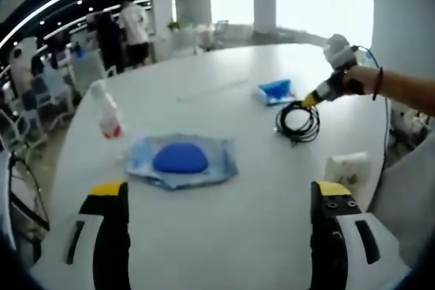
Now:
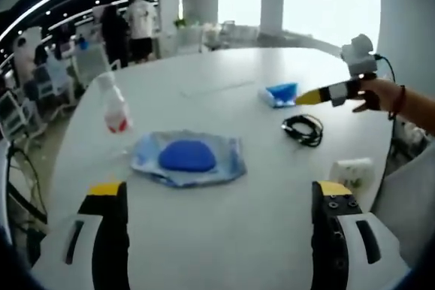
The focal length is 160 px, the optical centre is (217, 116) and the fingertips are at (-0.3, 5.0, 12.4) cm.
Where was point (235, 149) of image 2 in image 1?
[227, 149]
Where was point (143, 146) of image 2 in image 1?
[137, 151]
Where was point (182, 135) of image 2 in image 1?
[175, 138]
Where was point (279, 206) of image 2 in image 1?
[274, 205]
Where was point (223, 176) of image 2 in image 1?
[216, 176]
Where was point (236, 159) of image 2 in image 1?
[228, 160]
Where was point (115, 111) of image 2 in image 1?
[108, 118]
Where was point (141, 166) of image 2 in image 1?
[137, 170]
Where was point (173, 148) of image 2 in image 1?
[166, 151]
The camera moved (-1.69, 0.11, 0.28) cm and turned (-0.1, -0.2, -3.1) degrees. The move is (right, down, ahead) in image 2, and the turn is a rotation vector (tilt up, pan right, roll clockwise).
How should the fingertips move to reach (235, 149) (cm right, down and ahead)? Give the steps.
Match in image 1: (227, 149)
Lens distortion: small
With the camera's turn undone = (227, 149) rotated by (0.1, 0.2, 3.1) degrees = (226, 149)
Disparity in x = 226 - 235 = -9 px, too small to triangulate
Depth by eye ≈ 29.5 cm
Right of the camera = (x - centre x) * depth / focal length = (235 - 217) * 29.5 / 160 = 3.3 cm
Down from the camera = (y - centre y) * depth / focal length = (149 - 116) * 29.5 / 160 = 6.1 cm
Offset = (right, down, depth) - fingertips = (3.3, 6.1, 29.5) - (-0.3, 5.0, 12.4) = (3.6, 1.1, 17.1) cm
Between the fingers? no
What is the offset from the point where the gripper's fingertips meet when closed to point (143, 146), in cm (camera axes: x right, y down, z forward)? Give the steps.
Match in image 1: (137, 151)
Lens distortion: too large to triangulate
Depth by eye ≈ 29.1 cm
Right of the camera ≈ -15.0 cm
Down from the camera ≈ 6.1 cm
Offset = (right, down, depth) - fingertips = (-15.0, 6.1, 29.1) - (-0.3, 5.0, 12.4) = (-14.7, 1.1, 16.7) cm
Between the fingers? no
